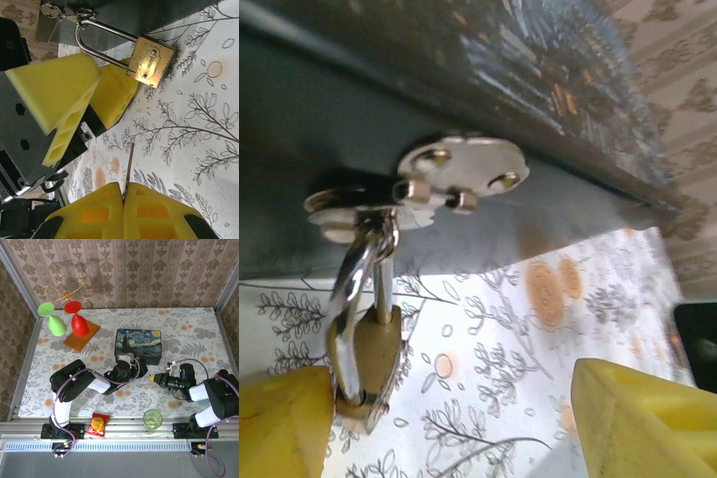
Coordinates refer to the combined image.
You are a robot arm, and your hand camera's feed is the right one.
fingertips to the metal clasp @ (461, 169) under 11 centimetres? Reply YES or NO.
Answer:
YES.
